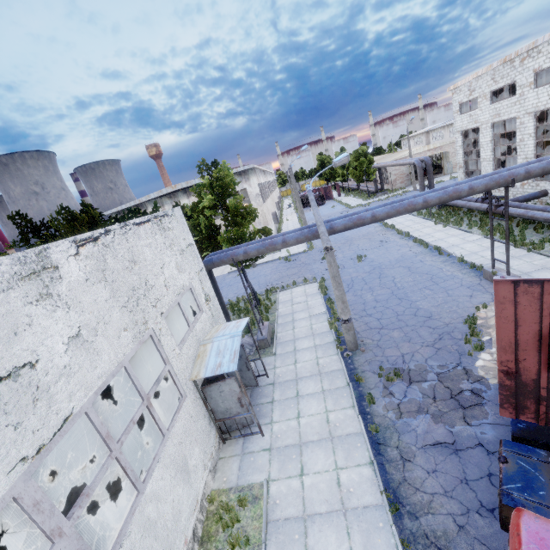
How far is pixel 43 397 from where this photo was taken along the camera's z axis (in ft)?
14.2

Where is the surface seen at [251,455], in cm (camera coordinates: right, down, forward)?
(-77, 585, 893)

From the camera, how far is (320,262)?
24594 mm

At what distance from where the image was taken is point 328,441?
8.59 m

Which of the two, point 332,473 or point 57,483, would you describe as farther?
point 57,483

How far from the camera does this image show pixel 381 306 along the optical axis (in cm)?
1491

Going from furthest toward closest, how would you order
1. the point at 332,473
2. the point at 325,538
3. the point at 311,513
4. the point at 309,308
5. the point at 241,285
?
the point at 241,285 → the point at 309,308 → the point at 332,473 → the point at 311,513 → the point at 325,538

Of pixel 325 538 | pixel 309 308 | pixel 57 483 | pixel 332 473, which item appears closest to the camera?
pixel 325 538

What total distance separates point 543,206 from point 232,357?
2211 cm

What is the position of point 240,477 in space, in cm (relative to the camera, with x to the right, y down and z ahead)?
(-106, 614, 834)

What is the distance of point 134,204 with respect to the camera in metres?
33.9

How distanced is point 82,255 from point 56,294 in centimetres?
113

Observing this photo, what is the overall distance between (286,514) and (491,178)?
14.1 metres

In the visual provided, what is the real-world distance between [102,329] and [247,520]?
6.19 metres

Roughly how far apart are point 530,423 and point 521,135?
25604 mm

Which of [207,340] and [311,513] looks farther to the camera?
[207,340]

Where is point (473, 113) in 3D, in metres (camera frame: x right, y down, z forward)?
(19.06, -15.44, 26.34)

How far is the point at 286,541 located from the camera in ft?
21.5

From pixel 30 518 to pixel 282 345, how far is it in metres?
11.1

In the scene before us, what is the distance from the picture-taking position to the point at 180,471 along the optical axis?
7.10m

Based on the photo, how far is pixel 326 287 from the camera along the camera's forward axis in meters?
18.5

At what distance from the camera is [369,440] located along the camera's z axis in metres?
8.23

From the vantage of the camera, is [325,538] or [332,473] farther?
[332,473]
